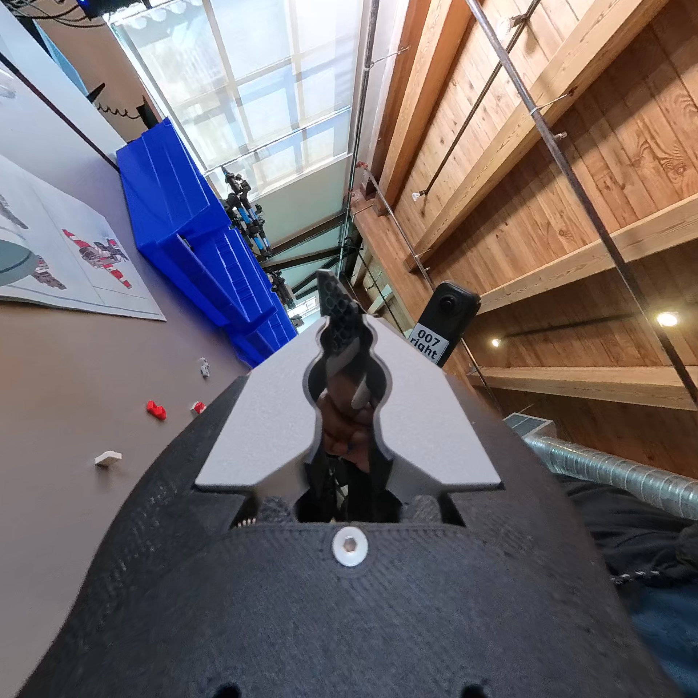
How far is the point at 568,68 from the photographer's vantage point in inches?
71.92

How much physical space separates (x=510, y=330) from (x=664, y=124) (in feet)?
8.43

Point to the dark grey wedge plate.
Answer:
[337,313]

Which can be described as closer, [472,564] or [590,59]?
[472,564]

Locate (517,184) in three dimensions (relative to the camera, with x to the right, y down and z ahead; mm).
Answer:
(1662, -1622, 2888)

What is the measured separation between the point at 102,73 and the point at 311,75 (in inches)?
75.05

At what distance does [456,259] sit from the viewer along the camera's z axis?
4.38 m

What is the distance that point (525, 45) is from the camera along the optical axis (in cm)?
225.9

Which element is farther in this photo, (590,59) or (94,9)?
(590,59)

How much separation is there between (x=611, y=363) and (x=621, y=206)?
60.21 inches

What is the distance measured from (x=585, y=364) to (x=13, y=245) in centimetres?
411.7

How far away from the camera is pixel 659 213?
70.61 inches

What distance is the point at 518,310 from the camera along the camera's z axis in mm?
3745

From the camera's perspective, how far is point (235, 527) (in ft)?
0.19

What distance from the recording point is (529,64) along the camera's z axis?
2.30 meters

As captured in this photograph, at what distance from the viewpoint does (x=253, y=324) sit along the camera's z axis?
53.0cm

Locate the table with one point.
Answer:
(75, 377)

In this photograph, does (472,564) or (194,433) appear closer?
(472,564)

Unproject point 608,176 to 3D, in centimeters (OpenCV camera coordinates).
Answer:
(192.5, -128.3, 217.3)
